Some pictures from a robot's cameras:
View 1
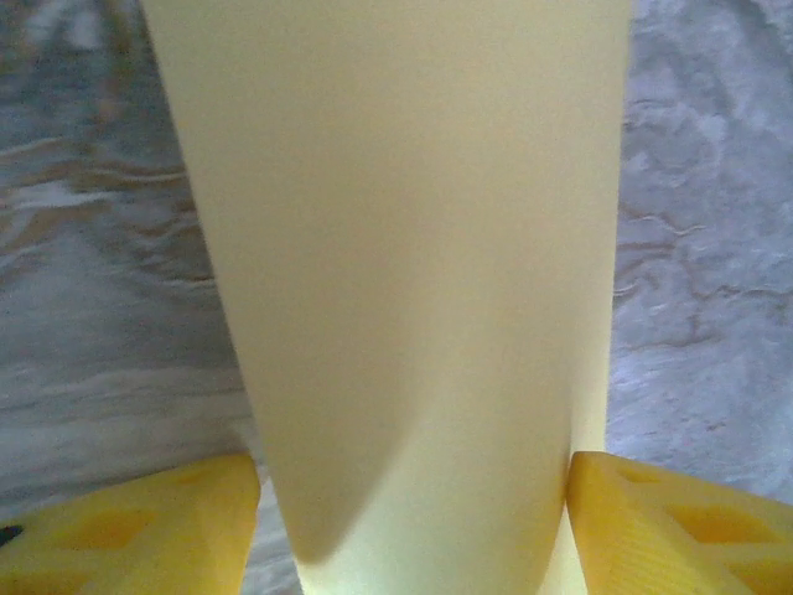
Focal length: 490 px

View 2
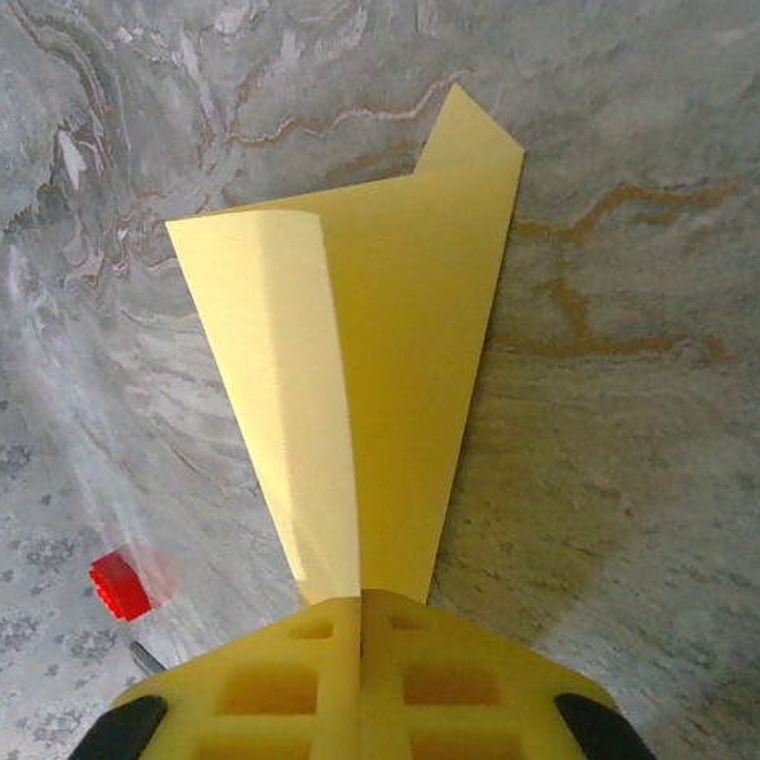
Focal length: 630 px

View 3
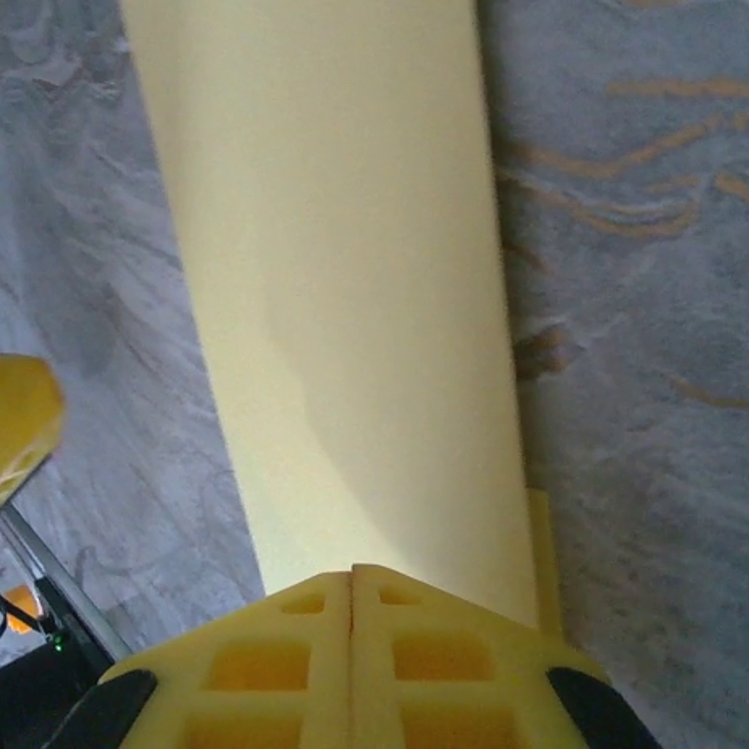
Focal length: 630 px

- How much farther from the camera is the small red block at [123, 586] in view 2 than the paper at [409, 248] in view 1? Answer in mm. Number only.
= 378
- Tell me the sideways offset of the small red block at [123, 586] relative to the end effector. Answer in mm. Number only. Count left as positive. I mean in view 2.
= +165
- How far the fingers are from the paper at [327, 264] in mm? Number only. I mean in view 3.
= 53
